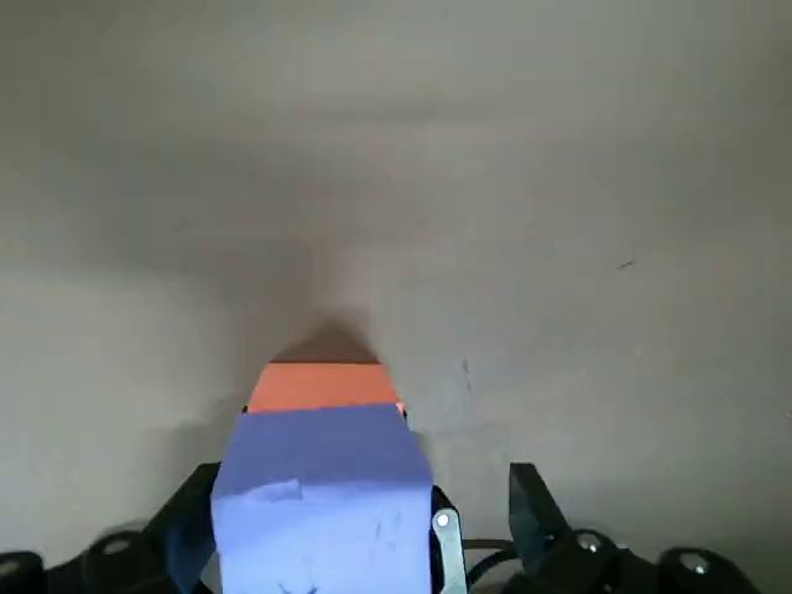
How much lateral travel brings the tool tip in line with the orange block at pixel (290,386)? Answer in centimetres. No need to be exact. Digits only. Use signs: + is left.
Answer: 4
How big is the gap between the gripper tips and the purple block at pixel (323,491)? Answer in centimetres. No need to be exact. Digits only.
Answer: 4
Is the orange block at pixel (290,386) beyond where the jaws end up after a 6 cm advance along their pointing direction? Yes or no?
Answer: no
